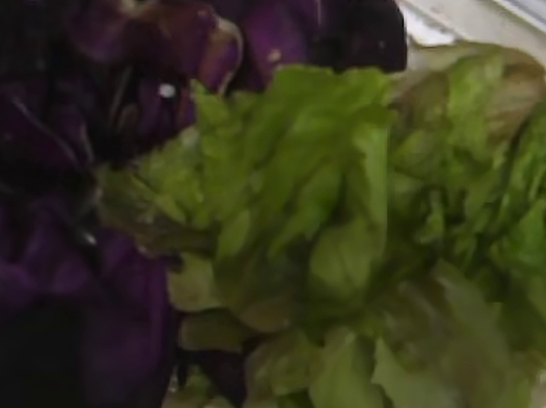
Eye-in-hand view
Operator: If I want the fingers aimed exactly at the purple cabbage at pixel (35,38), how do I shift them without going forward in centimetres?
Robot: 6.1 cm left, then 3.9 cm up
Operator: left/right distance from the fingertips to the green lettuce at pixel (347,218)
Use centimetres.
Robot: 0.4 cm right
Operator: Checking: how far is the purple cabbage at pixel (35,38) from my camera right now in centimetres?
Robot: 15.6 cm
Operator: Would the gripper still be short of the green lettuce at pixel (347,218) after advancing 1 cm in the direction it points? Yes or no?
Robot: yes
